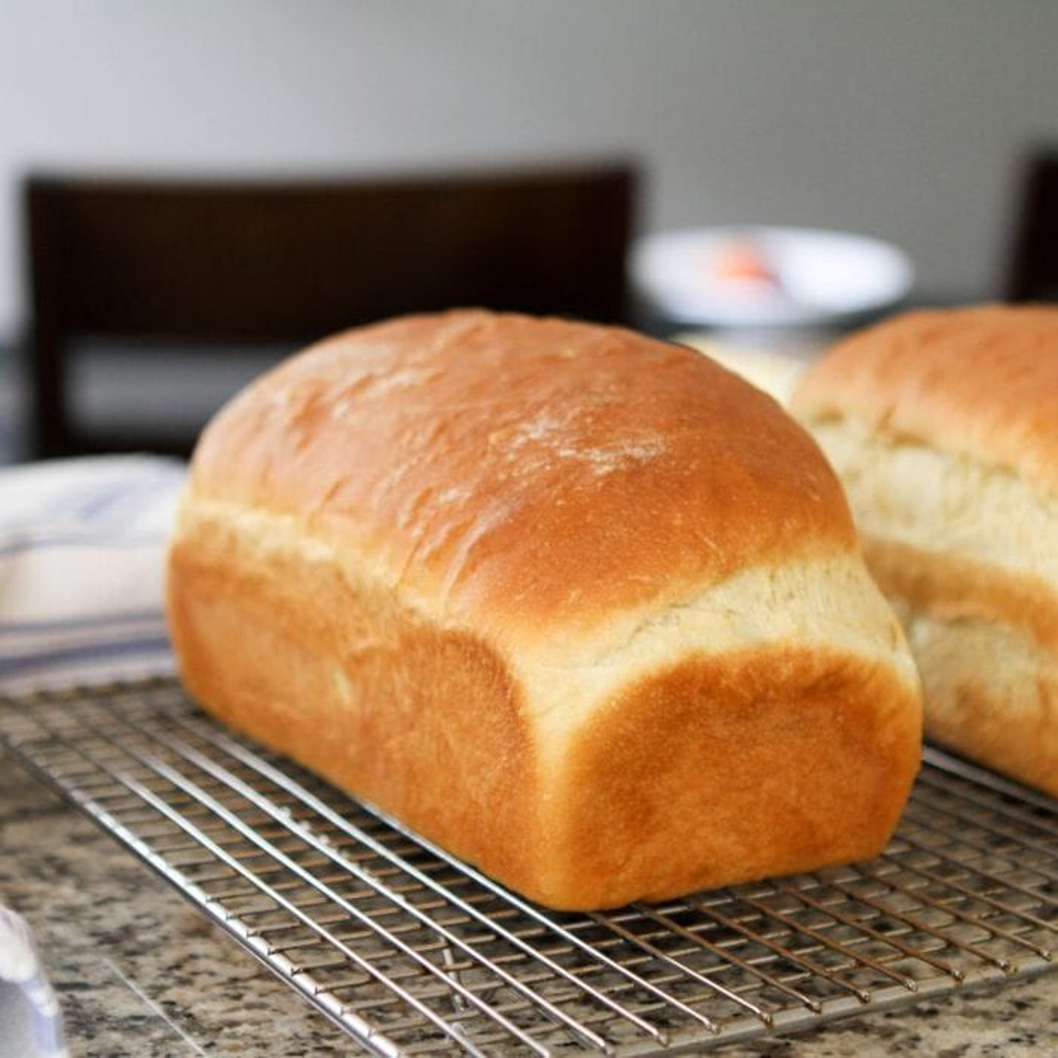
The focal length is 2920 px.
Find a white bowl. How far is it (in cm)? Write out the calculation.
Pixel: (777, 278)
Opposite edges: (632, 275), (910, 278)
Apparent size = √((910 - 632)² + (278 - 275)²) = 278 px
Real size ≈ 22.5 cm
Distance from the camera = focal length · real size / apparent size = 2920 · 22.5 / 278 = 236.3 cm
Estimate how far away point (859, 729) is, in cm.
94.1
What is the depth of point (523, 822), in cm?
90.2
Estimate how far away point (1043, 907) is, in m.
0.920
